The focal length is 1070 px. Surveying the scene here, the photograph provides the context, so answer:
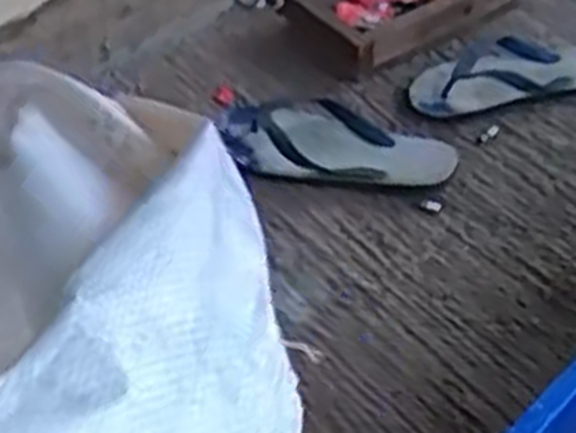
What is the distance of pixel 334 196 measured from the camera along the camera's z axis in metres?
1.121

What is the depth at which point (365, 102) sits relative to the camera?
1.256 m

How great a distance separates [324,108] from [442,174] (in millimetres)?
153

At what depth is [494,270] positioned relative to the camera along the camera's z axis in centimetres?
103.4

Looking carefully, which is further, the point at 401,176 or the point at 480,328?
the point at 401,176

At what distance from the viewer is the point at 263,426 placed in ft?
0.902

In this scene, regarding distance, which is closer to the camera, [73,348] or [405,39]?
[73,348]

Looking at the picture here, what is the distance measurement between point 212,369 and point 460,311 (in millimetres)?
744

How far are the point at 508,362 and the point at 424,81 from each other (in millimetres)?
430

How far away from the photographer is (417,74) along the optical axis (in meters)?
1.263

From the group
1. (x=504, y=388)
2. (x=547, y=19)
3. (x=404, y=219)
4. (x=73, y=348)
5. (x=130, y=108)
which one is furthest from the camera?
(x=547, y=19)

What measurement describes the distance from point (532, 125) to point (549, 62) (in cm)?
13.6

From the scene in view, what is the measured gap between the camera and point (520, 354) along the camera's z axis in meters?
0.955

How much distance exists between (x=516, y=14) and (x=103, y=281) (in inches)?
46.15

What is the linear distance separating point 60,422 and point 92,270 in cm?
4.2

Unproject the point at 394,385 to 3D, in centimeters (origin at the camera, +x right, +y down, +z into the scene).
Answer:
(9.5, 15.0, 94.5)

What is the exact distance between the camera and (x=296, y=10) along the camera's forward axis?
1.278 m

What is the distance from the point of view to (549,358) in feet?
3.108

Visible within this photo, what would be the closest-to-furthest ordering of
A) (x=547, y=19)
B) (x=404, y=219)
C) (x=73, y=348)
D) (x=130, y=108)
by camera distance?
(x=73, y=348)
(x=130, y=108)
(x=404, y=219)
(x=547, y=19)

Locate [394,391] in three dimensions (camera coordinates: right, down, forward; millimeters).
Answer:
(94, 154, 938)

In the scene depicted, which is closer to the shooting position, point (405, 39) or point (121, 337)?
point (121, 337)

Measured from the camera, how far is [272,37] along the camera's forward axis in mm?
1327

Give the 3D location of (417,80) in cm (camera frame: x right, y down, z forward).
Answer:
(15.4, -16.2, 125.6)
